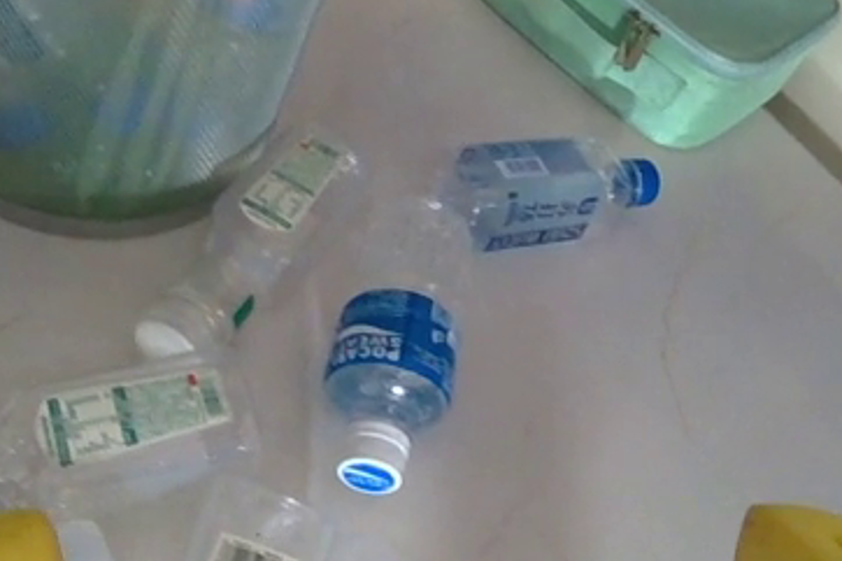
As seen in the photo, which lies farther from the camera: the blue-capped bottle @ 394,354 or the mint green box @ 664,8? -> The mint green box.
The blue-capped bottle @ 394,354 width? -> 61 mm.
